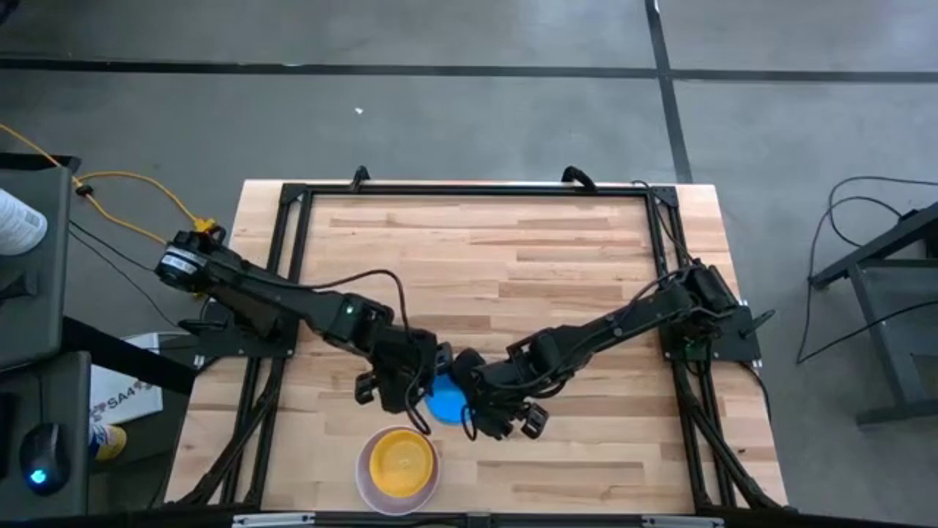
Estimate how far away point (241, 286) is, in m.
0.638
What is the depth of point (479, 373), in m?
0.662
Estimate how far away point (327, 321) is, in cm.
65.7
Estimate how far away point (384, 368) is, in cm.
74.3
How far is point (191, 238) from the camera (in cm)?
67.9
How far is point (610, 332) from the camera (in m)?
0.650
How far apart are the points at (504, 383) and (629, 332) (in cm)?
18.8
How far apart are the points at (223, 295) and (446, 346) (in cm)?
38.1
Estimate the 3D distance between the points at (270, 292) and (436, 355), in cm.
27.9
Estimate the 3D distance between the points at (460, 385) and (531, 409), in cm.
12.8
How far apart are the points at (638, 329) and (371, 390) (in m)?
0.438
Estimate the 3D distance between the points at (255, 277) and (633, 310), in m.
0.528
